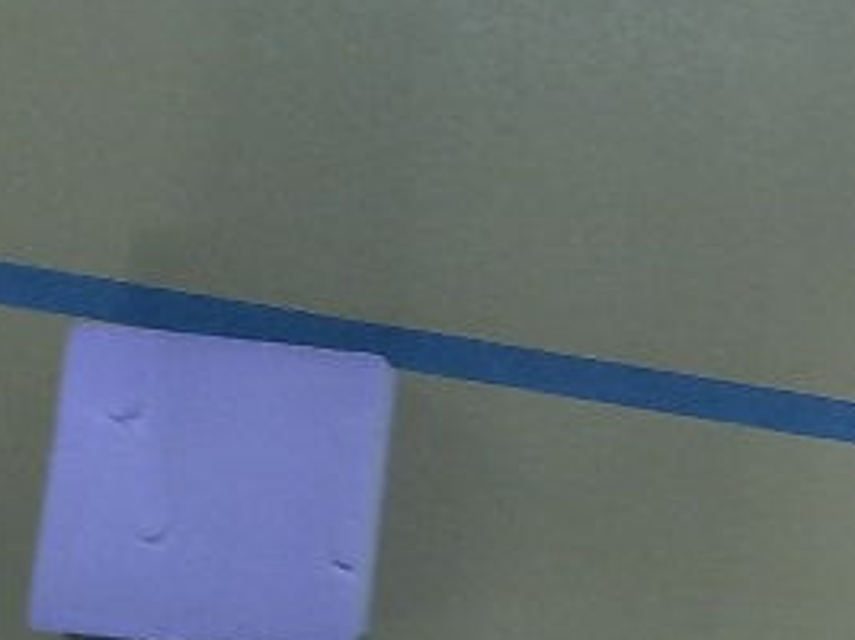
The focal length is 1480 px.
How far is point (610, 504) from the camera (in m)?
0.355
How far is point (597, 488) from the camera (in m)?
0.355
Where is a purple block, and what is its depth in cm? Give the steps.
Position in the image: (216, 468)
Edges: (48, 474), (379, 512)
Size in the image = √((379 − 48)² + (512 − 474)²) = 333 px
Real size ≈ 6.4 cm
Depth = focal length × real size / size in the image = 1480 × 6.4 / 333 = 28.4 cm
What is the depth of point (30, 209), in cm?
34.7
